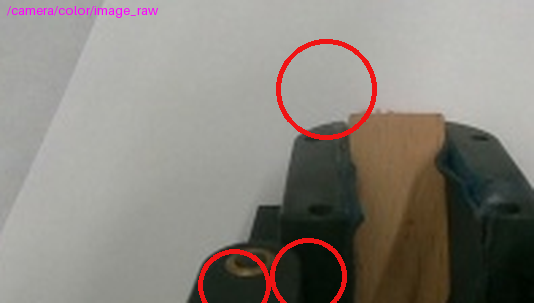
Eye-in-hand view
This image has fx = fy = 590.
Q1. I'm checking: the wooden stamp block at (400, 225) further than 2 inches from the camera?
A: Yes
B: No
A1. A

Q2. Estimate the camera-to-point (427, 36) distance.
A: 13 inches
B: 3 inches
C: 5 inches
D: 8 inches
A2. C

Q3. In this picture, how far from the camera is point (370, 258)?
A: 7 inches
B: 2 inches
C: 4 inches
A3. C

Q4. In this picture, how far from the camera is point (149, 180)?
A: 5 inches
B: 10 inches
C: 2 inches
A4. A

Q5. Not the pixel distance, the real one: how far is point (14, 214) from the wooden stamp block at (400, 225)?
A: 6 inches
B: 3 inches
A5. B

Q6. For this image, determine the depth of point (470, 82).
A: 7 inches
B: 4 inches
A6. B

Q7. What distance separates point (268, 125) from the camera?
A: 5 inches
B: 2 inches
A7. A

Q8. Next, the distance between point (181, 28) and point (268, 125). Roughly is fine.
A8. 1 inch

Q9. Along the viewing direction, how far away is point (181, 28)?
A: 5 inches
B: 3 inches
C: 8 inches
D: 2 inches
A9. A

